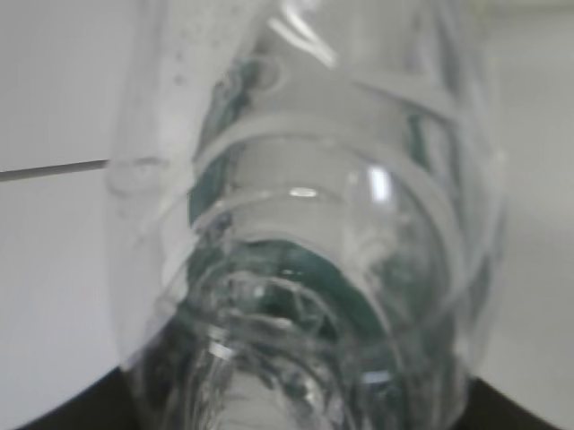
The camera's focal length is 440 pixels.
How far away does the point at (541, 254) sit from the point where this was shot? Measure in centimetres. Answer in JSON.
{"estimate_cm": 20.2}
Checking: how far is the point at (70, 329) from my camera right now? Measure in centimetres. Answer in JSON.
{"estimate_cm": 41.4}
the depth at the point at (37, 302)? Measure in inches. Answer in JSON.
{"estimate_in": 15.2}
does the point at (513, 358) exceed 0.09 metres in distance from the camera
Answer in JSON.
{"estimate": true}
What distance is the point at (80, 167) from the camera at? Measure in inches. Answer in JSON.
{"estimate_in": 15.4}
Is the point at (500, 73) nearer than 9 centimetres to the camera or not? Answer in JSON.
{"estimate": false}
